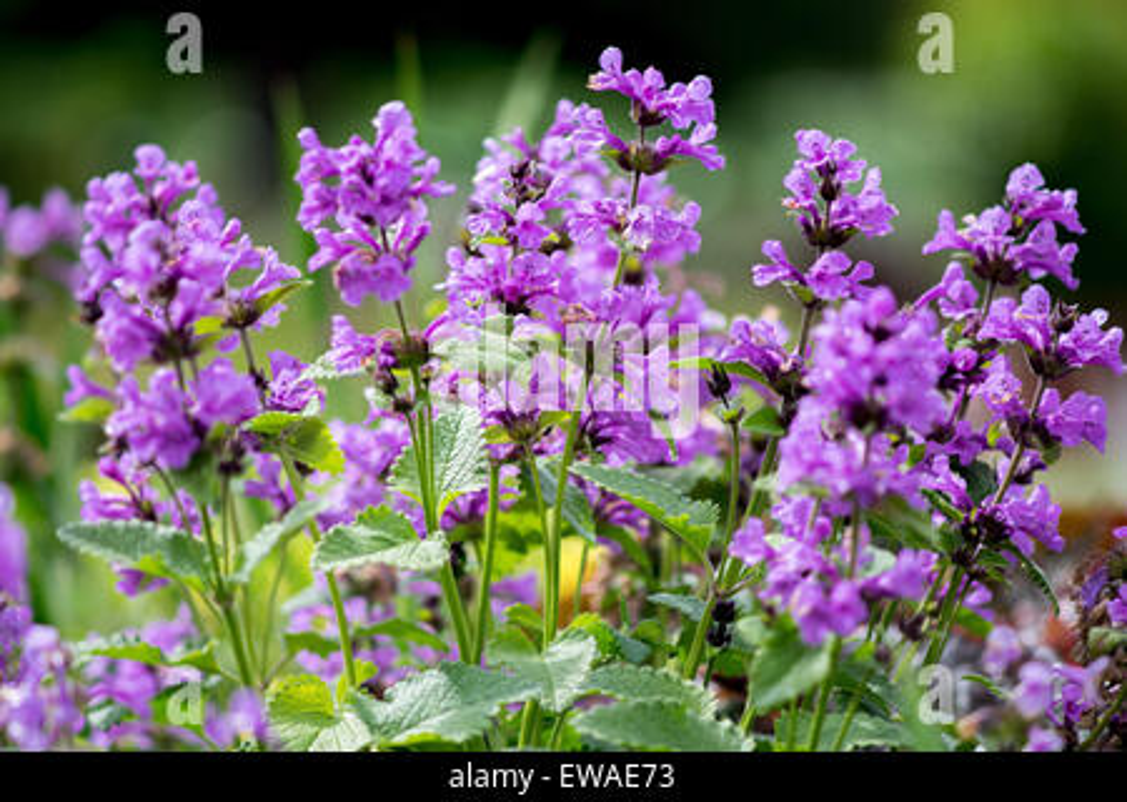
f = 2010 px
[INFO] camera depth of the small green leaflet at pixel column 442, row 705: 49 cm
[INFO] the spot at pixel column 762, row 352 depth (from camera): 52 cm
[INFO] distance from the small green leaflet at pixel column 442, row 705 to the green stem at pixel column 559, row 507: 7 cm
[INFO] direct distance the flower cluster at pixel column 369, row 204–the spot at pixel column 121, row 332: 7 cm
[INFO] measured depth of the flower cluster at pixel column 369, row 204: 48 cm
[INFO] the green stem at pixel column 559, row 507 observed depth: 53 cm
